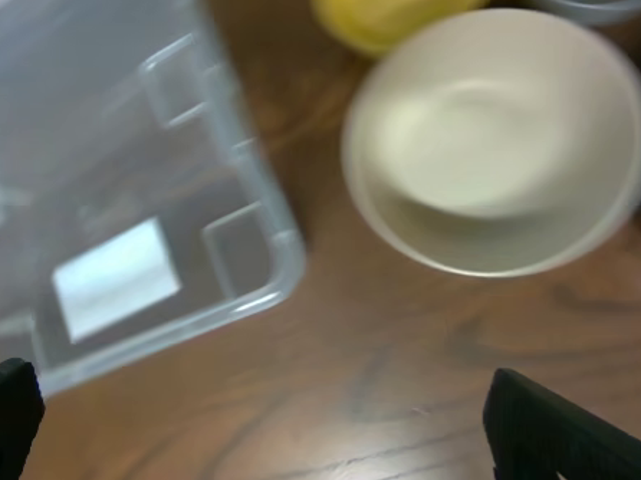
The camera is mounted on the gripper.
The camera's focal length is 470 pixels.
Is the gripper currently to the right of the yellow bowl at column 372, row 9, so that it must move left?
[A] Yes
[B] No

[B]

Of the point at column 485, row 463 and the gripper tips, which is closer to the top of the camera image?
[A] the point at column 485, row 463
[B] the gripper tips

[B]

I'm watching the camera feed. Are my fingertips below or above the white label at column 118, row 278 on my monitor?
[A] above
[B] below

[B]

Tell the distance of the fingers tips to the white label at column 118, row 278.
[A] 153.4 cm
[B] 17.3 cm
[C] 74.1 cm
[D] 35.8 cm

[D]

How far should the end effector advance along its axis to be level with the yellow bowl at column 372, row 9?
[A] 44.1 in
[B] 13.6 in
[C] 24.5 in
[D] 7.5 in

[B]

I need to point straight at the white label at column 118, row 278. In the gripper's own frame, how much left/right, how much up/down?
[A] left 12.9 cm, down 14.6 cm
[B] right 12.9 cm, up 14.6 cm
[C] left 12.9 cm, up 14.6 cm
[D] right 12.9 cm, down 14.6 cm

[A]

